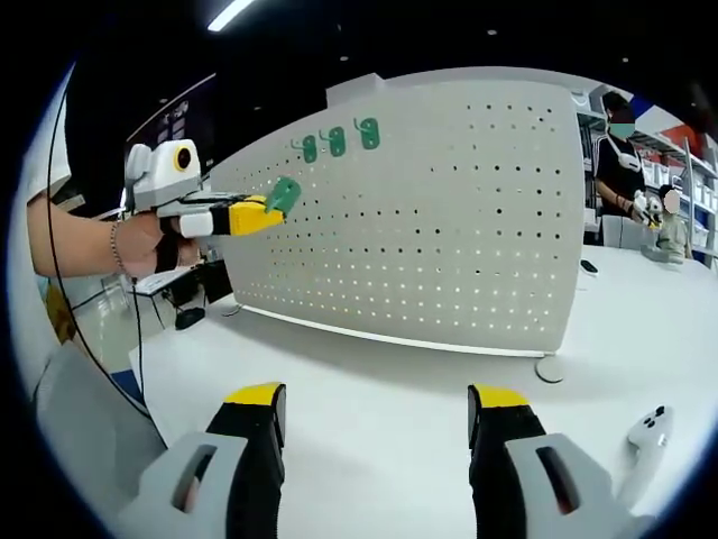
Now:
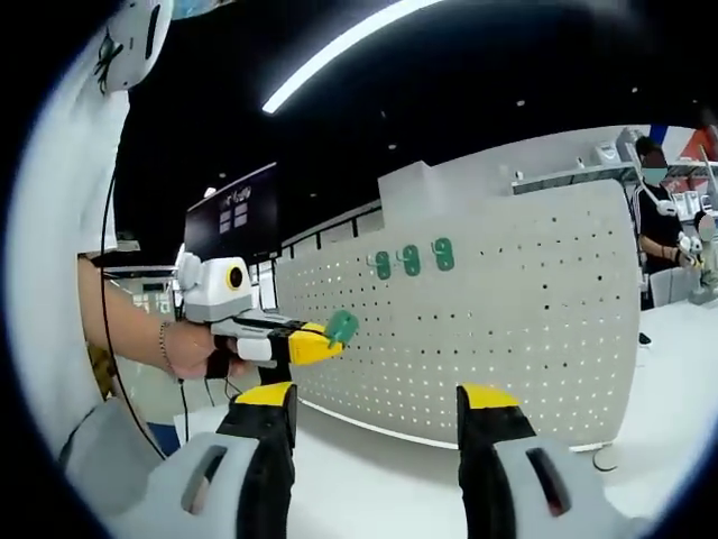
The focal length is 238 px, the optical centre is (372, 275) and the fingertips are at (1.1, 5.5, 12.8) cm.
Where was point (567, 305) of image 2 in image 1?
[501, 211]
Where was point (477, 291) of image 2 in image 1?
[403, 171]
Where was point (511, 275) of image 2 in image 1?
[438, 157]
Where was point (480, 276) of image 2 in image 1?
[406, 156]
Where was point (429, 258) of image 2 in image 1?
[354, 138]
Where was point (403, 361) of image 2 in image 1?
[331, 247]
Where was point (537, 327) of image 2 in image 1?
[469, 229]
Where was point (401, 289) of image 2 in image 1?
[327, 171]
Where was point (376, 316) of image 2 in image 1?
[303, 201]
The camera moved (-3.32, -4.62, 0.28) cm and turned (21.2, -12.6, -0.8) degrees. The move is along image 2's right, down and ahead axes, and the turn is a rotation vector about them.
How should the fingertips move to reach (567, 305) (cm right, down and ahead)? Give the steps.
Match in image 1: (501, 211)
Lens distortion: too large to triangulate
Estimated depth ≈ 21.2 cm
Right of the camera ≈ 23.3 cm
Down from the camera ≈ 3.6 cm
From the fingertips = (right, down, depth) - fingertips = (23.3, 3.6, 21.2) - (1.1, 5.5, 12.8) = (22.2, -1.9, 8.4) cm
Would the fingertips close on that exact spot? no
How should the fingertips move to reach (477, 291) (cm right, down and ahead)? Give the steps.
Match in image 1: (403, 171)
Lens distortion: too large to triangulate
Estimated depth ≈ 28.7 cm
Right of the camera ≈ 13.6 cm
Down from the camera ≈ 2.0 cm
From the fingertips = (right, down, depth) - fingertips = (13.6, 2.0, 28.7) - (1.1, 5.5, 12.8) = (12.5, -3.5, 15.9) cm
Would the fingertips close on that exact spot? no
